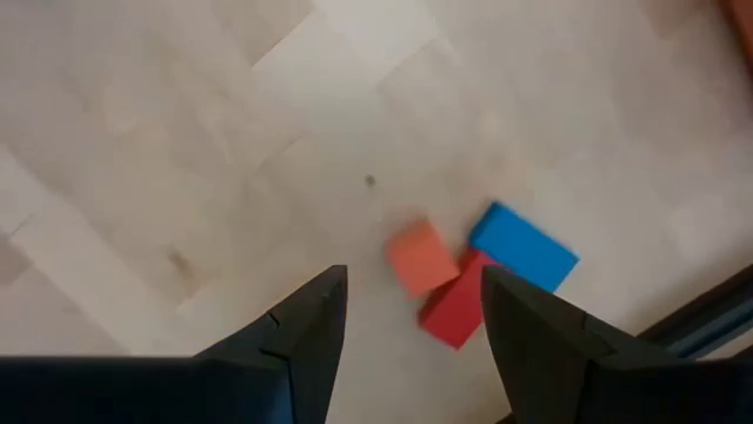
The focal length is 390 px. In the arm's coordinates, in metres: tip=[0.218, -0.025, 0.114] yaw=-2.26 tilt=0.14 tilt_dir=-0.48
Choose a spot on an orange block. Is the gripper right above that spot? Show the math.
Orange block: at (420, 256)
Spot straight below the gripper: (401, 199)
Error right in the picture ~ 0.010 m
Error up in the picture ~ -0.026 m
Picture right, in the arm's axes = (cos(yaw), sin(yaw)) = (cos(-2.26), sin(-2.26)) = (-0.636, -0.772)
Picture up, in the arm's axes = (-sin(yaw), cos(yaw)) = (0.772, -0.636)
Move = error right * picture right + error up * picture up = 0.010 * (-0.636, -0.772) + (-0.026) * (0.772, -0.636) = (-0.026, 0.009) m
Goal = tip + move = (0.218, -0.025) + (-0.026, 0.009) = (0.192, -0.016) m
Distance to move = sqrt((-0.026)**2 + 0.009**2) = 0.028 m
Lined up (within 0.02 m)? 0.028 >= 0.02, so no
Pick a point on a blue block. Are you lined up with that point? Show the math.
Blue block: at (525, 246)
Spot straight below the gripper: (401, 199)
Error right in the picture ~ 0.071 m
Error up in the picture ~ -0.025 m
Picture right, in the arm's axes = (cos(yaw), sin(yaw)) = (cos(-2.26), sin(-2.26)) = (-0.636, -0.772)
Picture up, in the arm's axes = (-sin(yaw), cos(yaw)) = (0.772, -0.636)
Move = error right * picture right + error up * picture up = 0.071 * (-0.636, -0.772) + (-0.025) * (0.772, -0.636) = (-0.064, -0.039) m
Goal = tip + move = (0.218, -0.025) + (-0.064, -0.039) = (0.154, -0.064) m
Distance to move = sqrt((-0.064)**2 + (-0.039)**2) = 0.075 m
Lined up (within 0.02 m)? 0.075 >= 0.02, so no
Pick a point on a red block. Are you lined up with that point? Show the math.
Red block: at (457, 303)
Spot straight below the gripper: (401, 199)
Error right in the picture ~ 0.034 m
Error up in the picture ~ -0.062 m
Picture right, in the arm's axes = (cos(yaw), sin(yaw)) = (cos(-2.26), sin(-2.26)) = (-0.636, -0.772)
Picture up, in the arm's axes = (-sin(yaw), cos(yaw)) = (0.772, -0.636)
Move = error right * picture right + error up * picture up = 0.034 * (-0.636, -0.772) + (-0.062) * (0.772, -0.636) = (-0.069, 0.013) m
Goal = tip + move = (0.218, -0.025) + (-0.069, 0.013) = (0.149, -0.012) m
Distance to move = sqrt((-0.069)**2 + 0.013**2) = 0.070 m
Lined up (within 0.02 m)? 0.070 >= 0.02, so no
